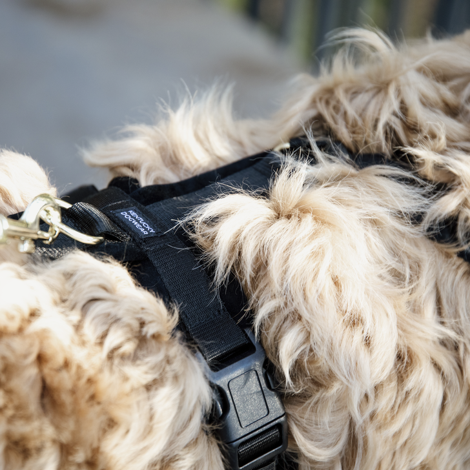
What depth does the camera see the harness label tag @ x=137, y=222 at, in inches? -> 12.8 in, roughly.
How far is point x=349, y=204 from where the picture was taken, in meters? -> Approximately 0.338 m.
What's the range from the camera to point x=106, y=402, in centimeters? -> Its depth is about 27.1 cm.
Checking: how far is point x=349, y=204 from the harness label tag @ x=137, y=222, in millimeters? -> Approximately 113 mm.
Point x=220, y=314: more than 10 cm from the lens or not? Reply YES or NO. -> YES
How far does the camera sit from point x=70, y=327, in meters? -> That's 0.275 m.
